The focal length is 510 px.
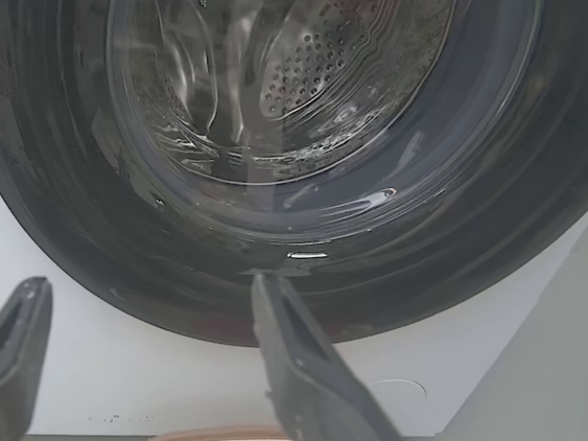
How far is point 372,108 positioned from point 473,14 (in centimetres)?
10.1

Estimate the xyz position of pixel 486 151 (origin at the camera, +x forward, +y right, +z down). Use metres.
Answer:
(0.457, 0.148, -0.054)

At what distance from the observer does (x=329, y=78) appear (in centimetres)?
45.9

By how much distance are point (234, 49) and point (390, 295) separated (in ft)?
0.829

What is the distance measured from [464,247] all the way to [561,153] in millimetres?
100

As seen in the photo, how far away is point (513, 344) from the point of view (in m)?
0.975

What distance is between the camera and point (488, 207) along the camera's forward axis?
0.474 metres

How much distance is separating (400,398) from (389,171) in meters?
0.311

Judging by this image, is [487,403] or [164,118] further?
[487,403]

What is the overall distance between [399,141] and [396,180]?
3.5 centimetres

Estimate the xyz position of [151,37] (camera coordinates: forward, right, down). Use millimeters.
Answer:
(376, -104, -137)

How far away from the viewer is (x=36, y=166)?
0.343 m

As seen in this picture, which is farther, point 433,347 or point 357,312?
point 433,347

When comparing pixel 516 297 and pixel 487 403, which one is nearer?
pixel 516 297

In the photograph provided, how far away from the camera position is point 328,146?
1.607 feet

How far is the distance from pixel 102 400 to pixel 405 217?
0.372 meters

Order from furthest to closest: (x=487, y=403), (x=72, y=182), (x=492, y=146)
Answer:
(x=487, y=403)
(x=492, y=146)
(x=72, y=182)

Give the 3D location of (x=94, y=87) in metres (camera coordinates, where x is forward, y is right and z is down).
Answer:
(0.350, -0.140, -0.096)

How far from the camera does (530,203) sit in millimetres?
472

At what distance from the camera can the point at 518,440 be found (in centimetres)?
79.1

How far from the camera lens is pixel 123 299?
42.0 cm

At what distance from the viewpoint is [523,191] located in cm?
46.8

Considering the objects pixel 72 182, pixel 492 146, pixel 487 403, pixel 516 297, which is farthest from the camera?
pixel 487 403
